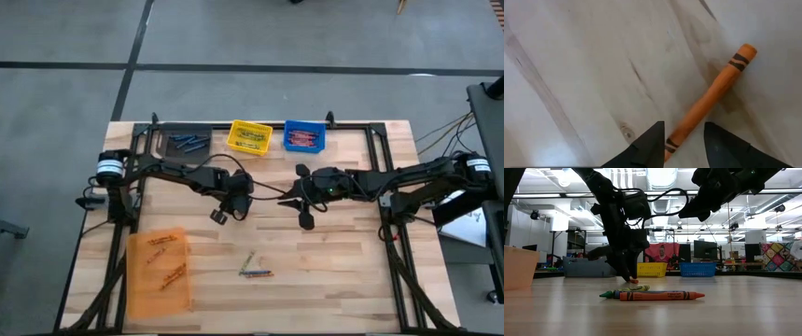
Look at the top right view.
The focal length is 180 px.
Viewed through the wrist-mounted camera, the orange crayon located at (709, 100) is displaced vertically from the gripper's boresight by 2.0cm up.
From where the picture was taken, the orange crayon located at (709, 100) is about 10.1cm away.
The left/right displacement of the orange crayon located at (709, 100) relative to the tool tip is 1.2cm to the right.
